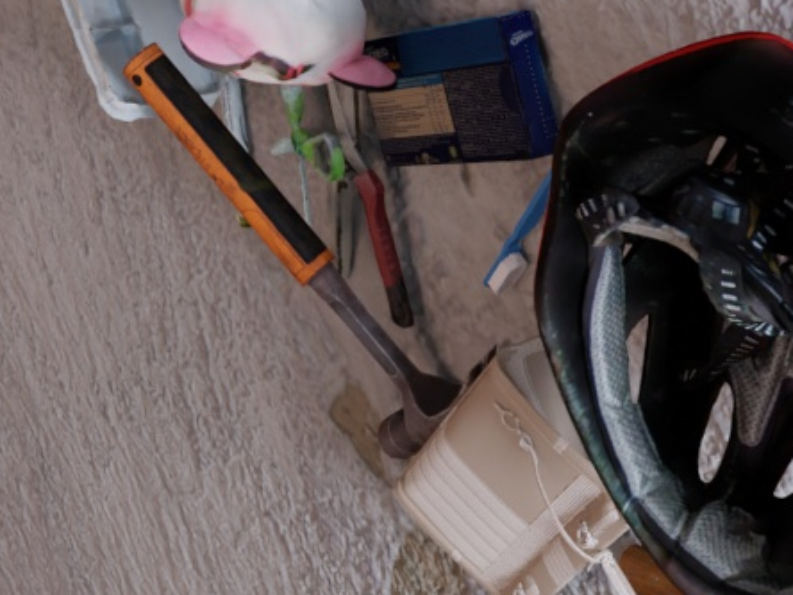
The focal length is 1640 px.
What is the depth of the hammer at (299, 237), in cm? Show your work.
Edge pixels: (152, 43), (425, 437)
Physical size across the line of sight ≈ 30.5 cm
Size in the image = √((425 - 152)² + (437 - 43)²) = 479 px
Distance = focal length · physical size / size in the image = 1640 · 30.5 / 479 = 104.4 cm
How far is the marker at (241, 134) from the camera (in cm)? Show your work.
Edge pixels: (225, 80), (248, 225)
Physical size across the line of sight ≈ 10.6 cm
Size in the image = √((248 - 225)² + (225 - 80)²) = 147 px
Distance = focal length · physical size / size in the image = 1640 · 10.6 / 147 = 118.3 cm
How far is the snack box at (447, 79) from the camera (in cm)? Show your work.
Edge pixels: (359, 97), (554, 97)
Physical size across the line of sight ≈ 11.4 cm
Size in the image = 554 - 359 = 195 px
Distance = focal length · physical size / size in the image = 1640 · 11.4 / 195 = 95.9 cm
